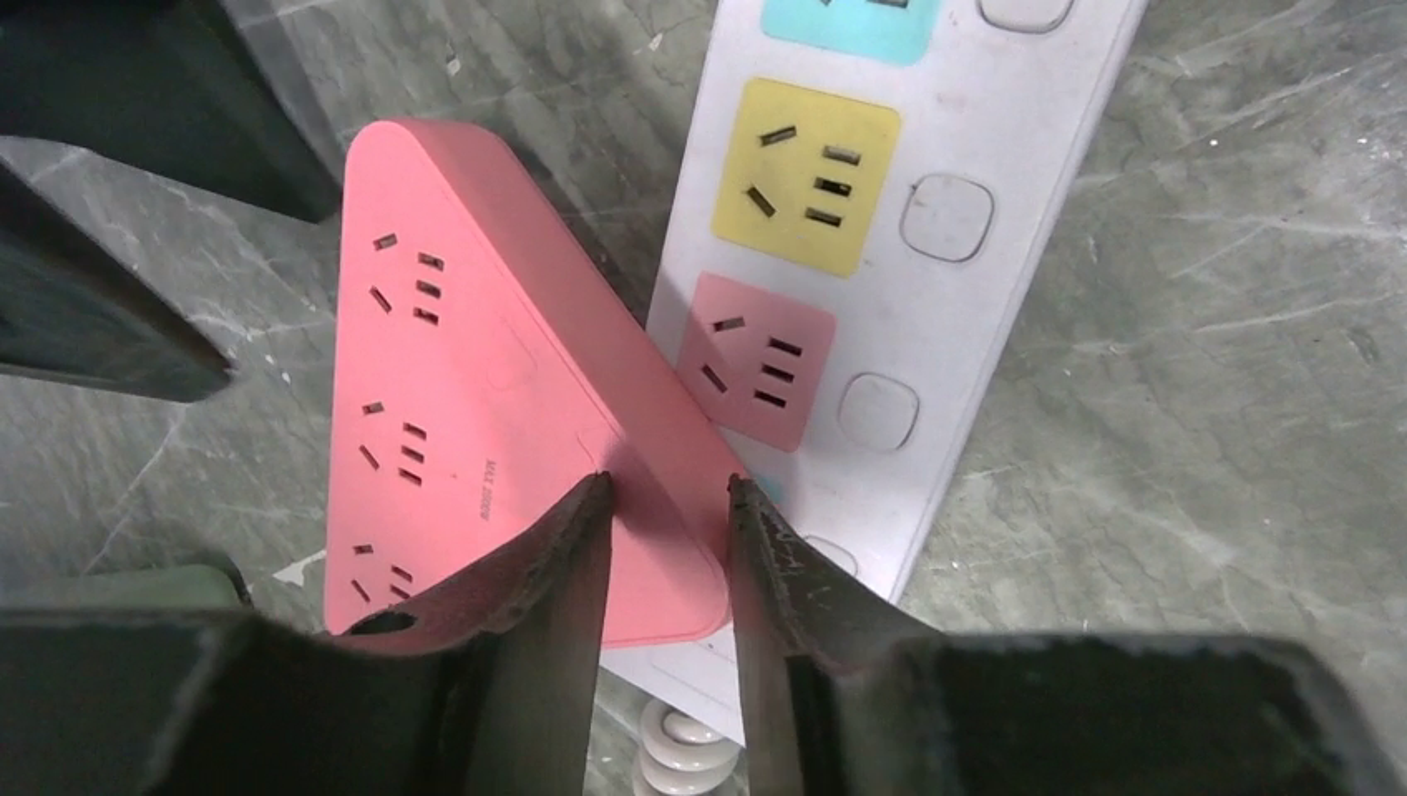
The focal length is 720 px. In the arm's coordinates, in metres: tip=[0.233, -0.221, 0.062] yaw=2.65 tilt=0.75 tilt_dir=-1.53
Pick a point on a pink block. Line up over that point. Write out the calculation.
Pink block: pixel (510, 390)
Going straight down, the gripper lands at: (672, 486)
Gap right in the picture: about -0.038 m
Gap up in the picture: about 0.017 m
Picture right, in the arm's axes = (cos(yaw), sin(yaw)) = (cos(2.65), sin(2.65)) = (-0.882, 0.472)
Picture up, in the arm's axes = (-sin(yaw), cos(yaw)) = (-0.472, -0.882)
Move = gap right * picture right + gap up * picture up = -0.038 * (-0.882, 0.472) + 0.017 * (-0.472, -0.882) = (0.025, -0.033) m
Target = tip + move = (0.233, -0.221) + (0.025, -0.033) = (0.258, -0.254) m
Distance to move = sqrt(0.025^2 + (-0.033)^2) = 0.041 m
Lined up before moving (within 0.02 m)? 0.041 >= 0.02, so no
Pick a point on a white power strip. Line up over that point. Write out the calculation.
White power strip: pixel (891, 140)
Going straight down, the gripper lands at: (672, 486)
Gap right in the picture: about 0.035 m
Gap up in the picture: about 0.069 m
Picture right, in the arm's axes = (cos(yaw), sin(yaw)) = (cos(2.65), sin(2.65)) = (-0.882, 0.472)
Picture up, in the arm's axes = (-sin(yaw), cos(yaw)) = (-0.472, -0.882)
Move = gap right * picture right + gap up * picture up = 0.035 * (-0.882, 0.472) + 0.069 * (-0.472, -0.882) = (-0.063, -0.044) m
Target = tip + move = (0.233, -0.221) + (-0.063, -0.044) = (0.170, -0.265) m
Distance to move = sqrt((-0.063)^2 + (-0.044)^2) = 0.077 m
Lined up before moving (within 0.02 m)? 0.077 >= 0.02, so no
